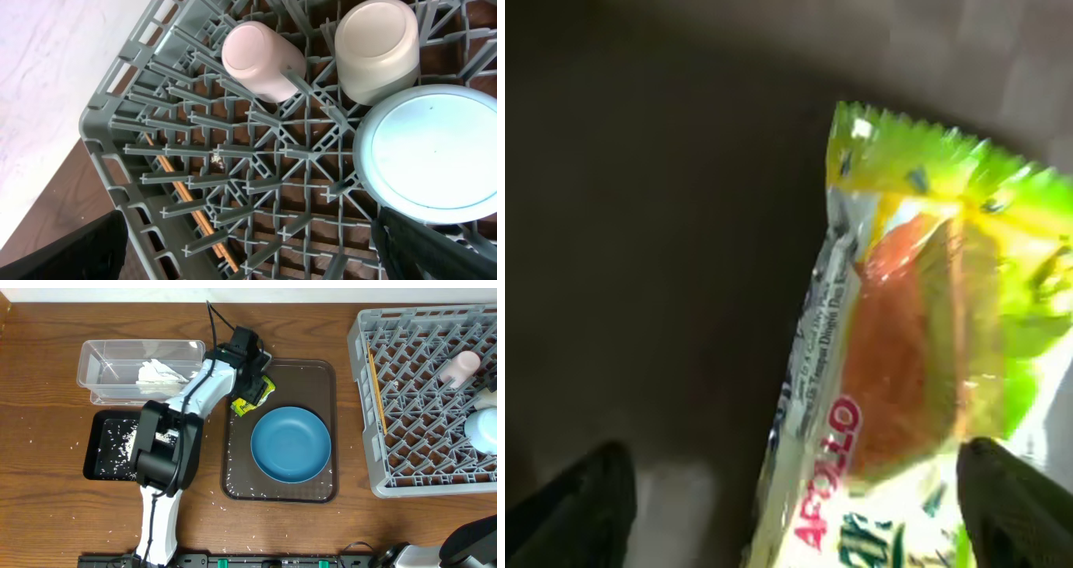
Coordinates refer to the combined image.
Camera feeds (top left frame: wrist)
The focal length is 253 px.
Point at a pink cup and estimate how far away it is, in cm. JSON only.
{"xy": [261, 58], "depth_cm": 23.5}
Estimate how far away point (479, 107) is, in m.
0.17
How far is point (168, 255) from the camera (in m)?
0.32
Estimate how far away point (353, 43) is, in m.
0.20
